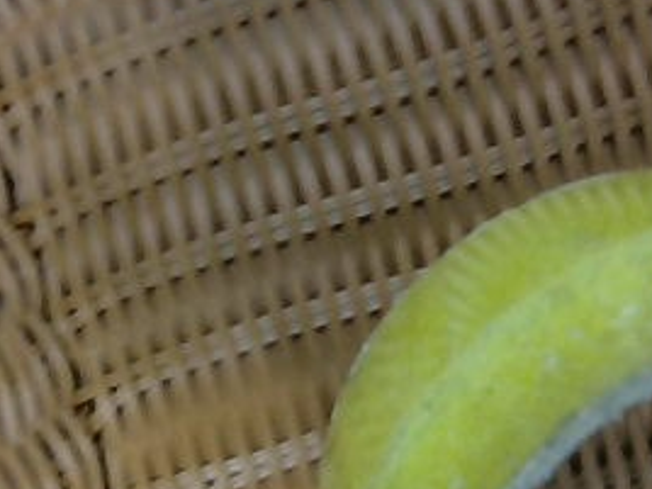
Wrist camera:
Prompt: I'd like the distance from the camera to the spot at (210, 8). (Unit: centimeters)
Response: 21.5

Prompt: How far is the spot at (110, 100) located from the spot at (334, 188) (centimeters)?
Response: 4.5

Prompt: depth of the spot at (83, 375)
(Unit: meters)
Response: 0.221

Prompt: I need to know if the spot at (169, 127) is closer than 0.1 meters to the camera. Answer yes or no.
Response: no

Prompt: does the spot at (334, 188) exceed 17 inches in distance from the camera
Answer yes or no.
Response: no

